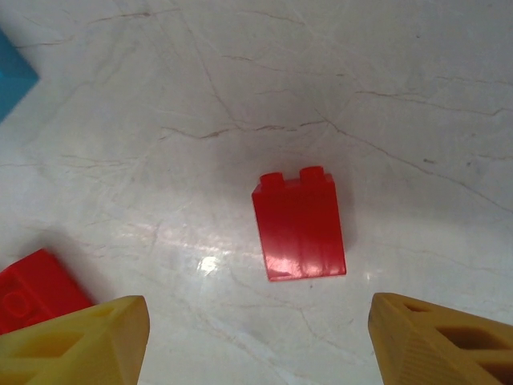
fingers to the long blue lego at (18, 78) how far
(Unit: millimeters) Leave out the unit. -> 133
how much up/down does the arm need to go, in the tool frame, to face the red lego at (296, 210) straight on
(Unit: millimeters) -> up by 14
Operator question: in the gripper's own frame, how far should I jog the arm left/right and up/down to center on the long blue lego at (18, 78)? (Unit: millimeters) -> left by 99, up by 58
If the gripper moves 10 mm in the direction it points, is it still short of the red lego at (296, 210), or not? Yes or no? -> yes
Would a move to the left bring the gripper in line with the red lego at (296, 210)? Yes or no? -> no
